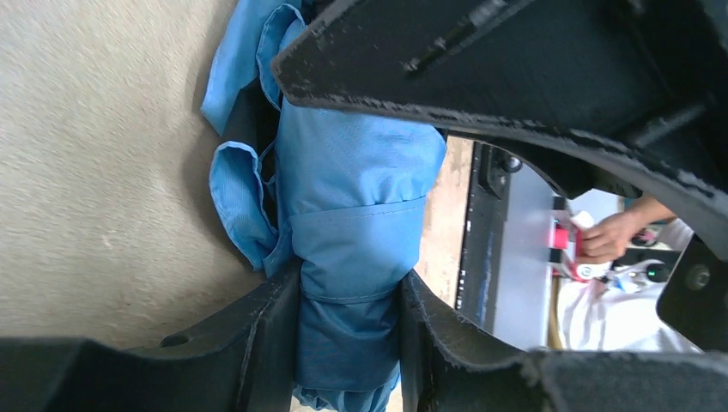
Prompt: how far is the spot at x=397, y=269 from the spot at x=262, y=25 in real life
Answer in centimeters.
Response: 9.4 cm.

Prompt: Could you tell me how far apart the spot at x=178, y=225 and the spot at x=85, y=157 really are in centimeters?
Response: 3.0 cm.

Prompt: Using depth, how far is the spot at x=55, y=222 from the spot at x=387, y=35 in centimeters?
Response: 8.9 cm.

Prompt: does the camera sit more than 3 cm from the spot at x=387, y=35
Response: Yes.

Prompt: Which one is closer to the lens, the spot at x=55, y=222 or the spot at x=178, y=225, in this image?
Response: The spot at x=55, y=222.

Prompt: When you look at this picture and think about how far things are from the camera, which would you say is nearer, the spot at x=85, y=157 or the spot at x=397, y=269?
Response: The spot at x=85, y=157.

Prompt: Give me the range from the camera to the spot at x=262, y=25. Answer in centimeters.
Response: 12.5 cm.

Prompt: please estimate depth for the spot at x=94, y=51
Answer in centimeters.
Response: 9.2 cm.

